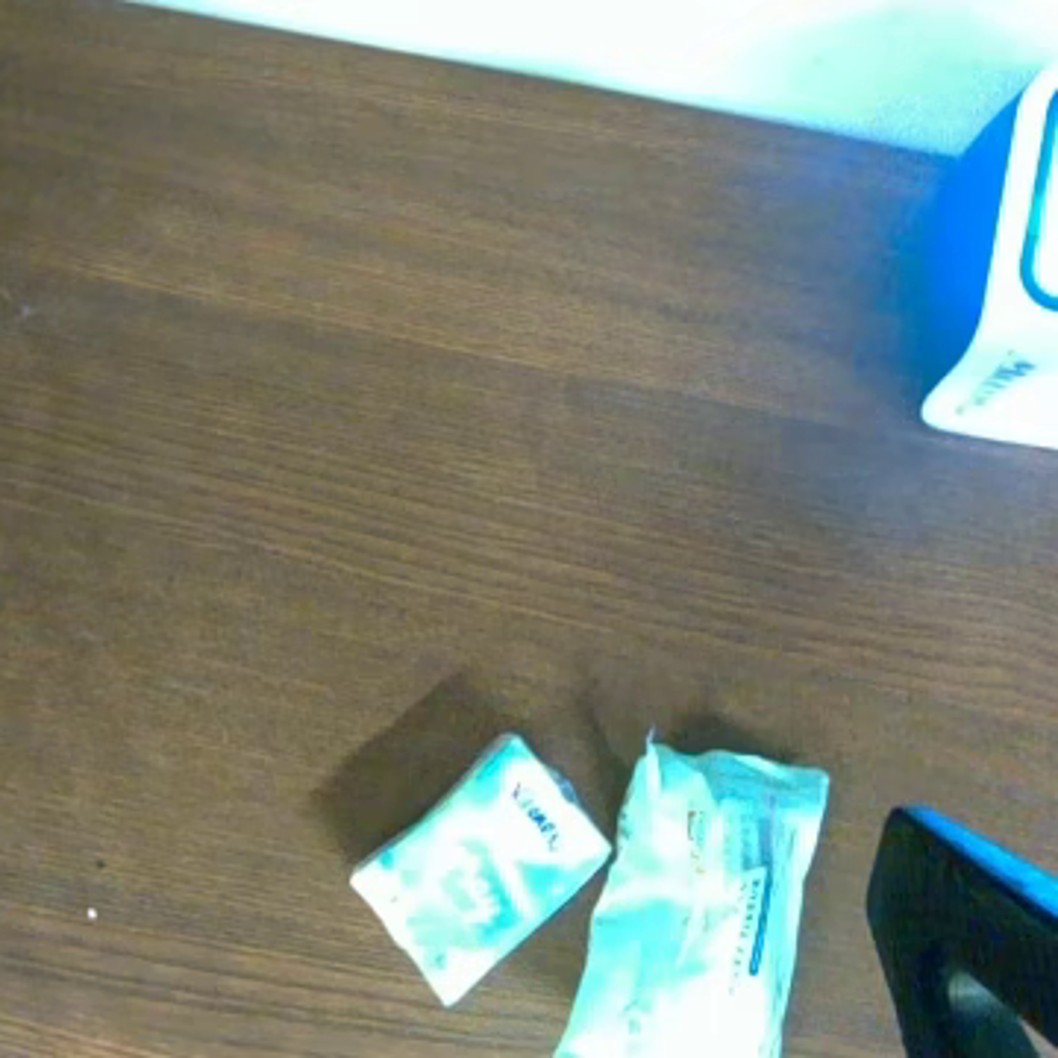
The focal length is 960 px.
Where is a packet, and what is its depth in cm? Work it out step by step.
Pixel: (683, 994)
Endpoints: (601, 896), (795, 932)
Size in pixels = sqrt((795 - 601)**2 + (932 - 896)**2) = 197 px
Physical size ~ 6.4 cm
Depth = focal length * physical size / size in pixels = 960 * 6.4 / 197 = 31.2 cm
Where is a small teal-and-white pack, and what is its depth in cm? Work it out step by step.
Pixel: (474, 877)
Endpoints: (397, 943), (569, 786)
Size in pixels = sqrt((569 - 397)**2 + (943 - 786)**2) = 233 px
Physical size ~ 7.7 cm
Depth = focal length * physical size / size in pixels = 960 * 7.7 / 233 = 31.7 cm
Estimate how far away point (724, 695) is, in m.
0.367
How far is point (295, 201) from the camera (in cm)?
42.6
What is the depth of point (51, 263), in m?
0.412
